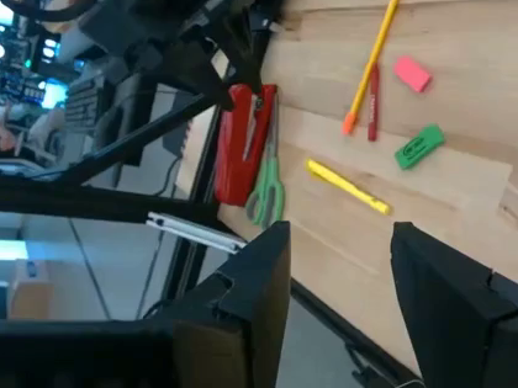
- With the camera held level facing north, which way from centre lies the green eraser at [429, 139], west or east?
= east
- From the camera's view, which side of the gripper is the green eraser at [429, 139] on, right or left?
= right
